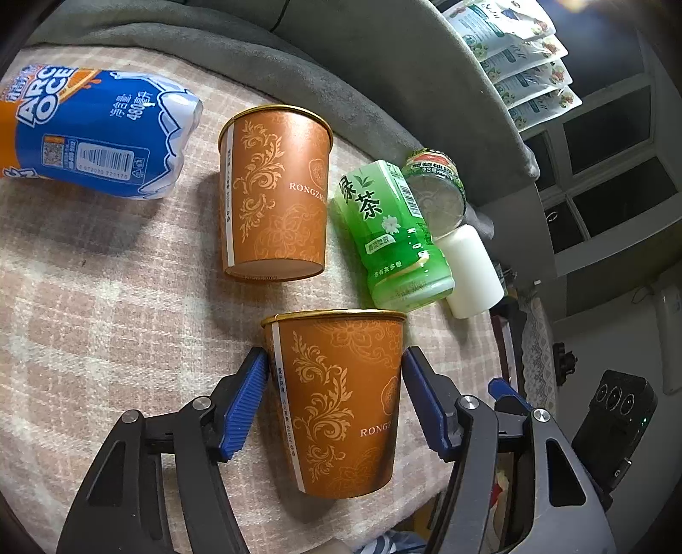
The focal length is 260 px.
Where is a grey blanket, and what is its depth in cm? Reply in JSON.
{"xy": [463, 122], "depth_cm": 28.8}
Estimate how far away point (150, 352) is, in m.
0.097
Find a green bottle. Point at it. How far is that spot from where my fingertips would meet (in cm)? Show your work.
Where the fingertips would meet: at (335, 352), depth ~ 13.1 cm
Green bottle: at (410, 275), depth ~ 17.2 cm
Forward = object depth - fingertip depth = 17.2 - 13.1 = 4.1 cm
Right of the fingertips ~ 5.0 cm
Down from the fingertips ~ -4.0 cm
Distance = sqrt(forward**2 + right**2 + down**2) = sqrt(4.1**2 + 5.0**2 + (-4.0)**2) = 7.6 cm
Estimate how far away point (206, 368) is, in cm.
11.4
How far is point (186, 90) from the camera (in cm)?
8.0
